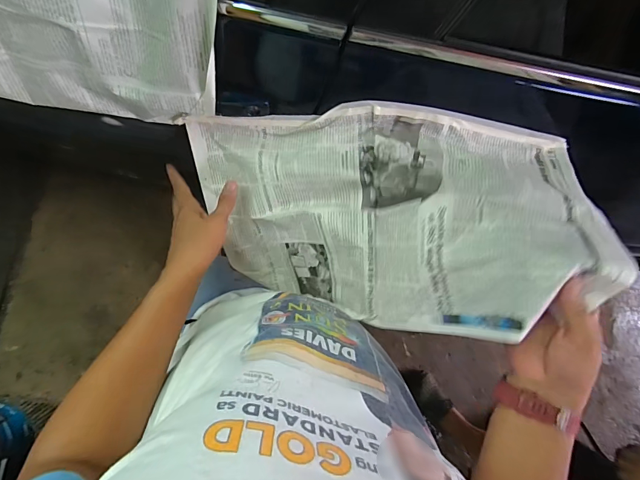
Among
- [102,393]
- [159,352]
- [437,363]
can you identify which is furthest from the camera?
[437,363]

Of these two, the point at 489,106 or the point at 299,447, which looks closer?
the point at 299,447

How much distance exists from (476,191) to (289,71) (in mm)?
448

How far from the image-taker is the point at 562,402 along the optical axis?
375 millimetres

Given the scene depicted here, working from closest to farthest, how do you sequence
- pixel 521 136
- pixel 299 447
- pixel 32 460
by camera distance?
1. pixel 299 447
2. pixel 32 460
3. pixel 521 136

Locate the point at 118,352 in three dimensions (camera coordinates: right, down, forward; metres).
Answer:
(-0.224, 0.124, 0.404)

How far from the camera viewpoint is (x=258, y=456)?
0.228 metres

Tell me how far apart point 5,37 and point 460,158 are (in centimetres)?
55.0

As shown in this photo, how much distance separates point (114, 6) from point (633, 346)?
7.169 feet

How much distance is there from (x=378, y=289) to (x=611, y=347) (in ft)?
5.776

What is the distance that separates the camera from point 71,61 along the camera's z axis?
0.425 meters

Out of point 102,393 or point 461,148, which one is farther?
point 461,148

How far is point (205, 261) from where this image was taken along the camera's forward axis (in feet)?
1.528

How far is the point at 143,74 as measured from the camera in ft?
1.382

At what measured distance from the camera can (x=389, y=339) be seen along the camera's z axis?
1.550 meters

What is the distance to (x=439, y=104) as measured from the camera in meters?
0.533

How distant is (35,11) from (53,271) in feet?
4.166

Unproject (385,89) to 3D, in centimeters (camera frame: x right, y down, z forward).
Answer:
(10.7, -24.6, 59.3)

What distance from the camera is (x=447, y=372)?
1552mm

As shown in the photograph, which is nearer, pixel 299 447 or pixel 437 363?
pixel 299 447

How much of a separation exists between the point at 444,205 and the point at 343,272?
166mm

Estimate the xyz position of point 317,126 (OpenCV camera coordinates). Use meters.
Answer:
(-0.003, -0.155, 0.491)

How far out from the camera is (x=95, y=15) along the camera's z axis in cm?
36.6
